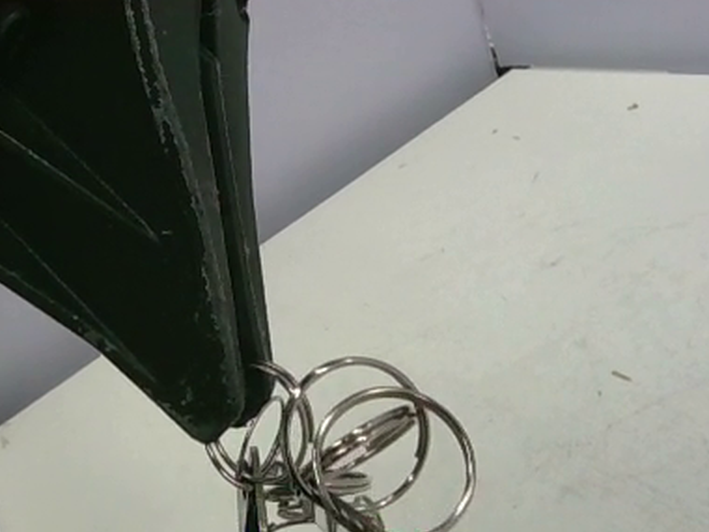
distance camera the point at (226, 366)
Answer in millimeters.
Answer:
Roughly 127 mm from the viewpoint.
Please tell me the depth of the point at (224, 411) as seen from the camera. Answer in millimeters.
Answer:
Approximately 129 mm.
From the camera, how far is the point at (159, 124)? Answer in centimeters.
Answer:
Estimated at 11.3 cm.
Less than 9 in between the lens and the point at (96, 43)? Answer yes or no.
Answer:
Yes.
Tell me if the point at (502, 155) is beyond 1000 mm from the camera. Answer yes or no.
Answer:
No.
